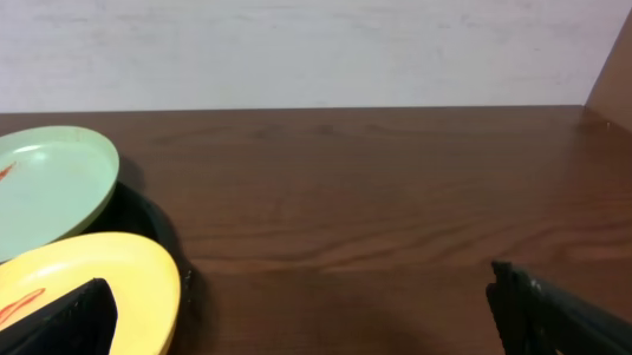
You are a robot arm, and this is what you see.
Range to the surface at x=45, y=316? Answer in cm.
It's roughly 7.1 centimeters from the lens.
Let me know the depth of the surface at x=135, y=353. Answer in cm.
Estimated at 24.9 centimeters.
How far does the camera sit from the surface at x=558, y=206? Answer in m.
It's about 0.452 meters away.
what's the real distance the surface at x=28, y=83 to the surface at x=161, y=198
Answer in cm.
My estimate is 32.4 centimeters.
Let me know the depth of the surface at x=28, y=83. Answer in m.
It's roughly 0.538 meters from the lens.
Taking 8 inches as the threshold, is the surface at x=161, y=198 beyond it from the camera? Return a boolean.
true
